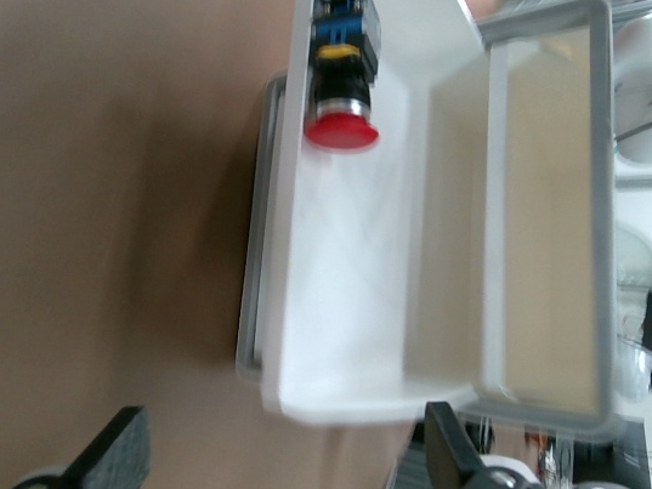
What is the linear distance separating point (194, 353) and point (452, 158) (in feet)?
0.85

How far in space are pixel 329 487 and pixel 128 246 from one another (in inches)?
15.59

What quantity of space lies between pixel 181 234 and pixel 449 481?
0.955 ft

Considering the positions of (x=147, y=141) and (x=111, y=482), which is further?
(x=147, y=141)

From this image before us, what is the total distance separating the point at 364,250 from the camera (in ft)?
1.05

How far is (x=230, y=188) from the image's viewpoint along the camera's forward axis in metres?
0.41

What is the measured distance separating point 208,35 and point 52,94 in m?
0.15

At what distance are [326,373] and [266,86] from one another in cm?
28.8

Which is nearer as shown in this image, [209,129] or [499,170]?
[499,170]

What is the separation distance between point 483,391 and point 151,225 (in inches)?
10.12

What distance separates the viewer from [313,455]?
530 millimetres

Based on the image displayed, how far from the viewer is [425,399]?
283 mm

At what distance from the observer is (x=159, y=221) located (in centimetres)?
34.6

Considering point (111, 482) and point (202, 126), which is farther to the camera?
point (202, 126)

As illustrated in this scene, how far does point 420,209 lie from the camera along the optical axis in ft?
1.20

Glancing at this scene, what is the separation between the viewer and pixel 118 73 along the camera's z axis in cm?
31.5

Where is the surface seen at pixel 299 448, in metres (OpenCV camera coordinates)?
(-0.029, 0.218, 0.504)

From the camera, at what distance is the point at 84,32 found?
293 mm

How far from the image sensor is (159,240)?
1.137 ft

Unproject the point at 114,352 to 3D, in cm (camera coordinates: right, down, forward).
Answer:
(-14.3, 7.3, 31.6)

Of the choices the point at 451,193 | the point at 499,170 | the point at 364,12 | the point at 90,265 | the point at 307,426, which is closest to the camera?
the point at 364,12

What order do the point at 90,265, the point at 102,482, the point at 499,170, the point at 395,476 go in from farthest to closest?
the point at 395,476 > the point at 499,170 > the point at 90,265 > the point at 102,482

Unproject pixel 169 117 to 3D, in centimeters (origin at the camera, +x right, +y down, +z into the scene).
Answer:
(-11.9, -9.7, 35.2)
